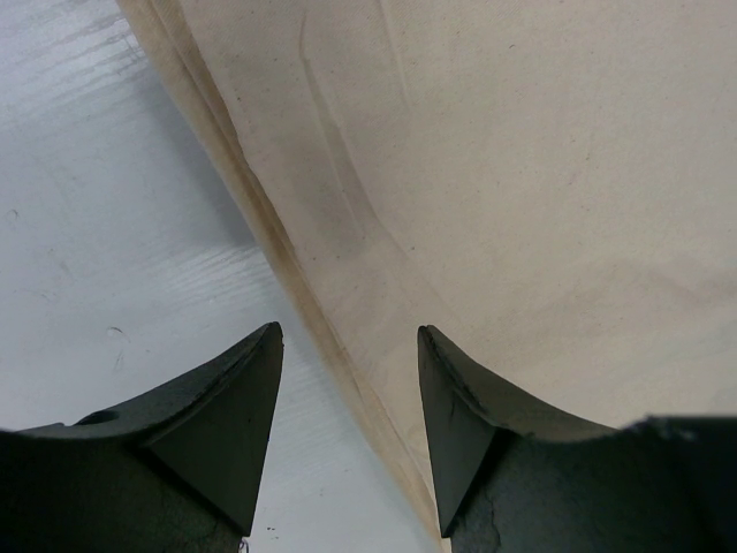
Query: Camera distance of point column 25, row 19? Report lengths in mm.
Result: 125 mm
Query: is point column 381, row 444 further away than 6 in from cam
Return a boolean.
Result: true
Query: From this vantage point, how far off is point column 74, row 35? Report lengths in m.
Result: 0.129 m
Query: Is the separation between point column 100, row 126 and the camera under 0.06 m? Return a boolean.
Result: false
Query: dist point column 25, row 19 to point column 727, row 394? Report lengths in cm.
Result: 41.7 cm
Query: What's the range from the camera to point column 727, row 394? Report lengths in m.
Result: 0.308 m
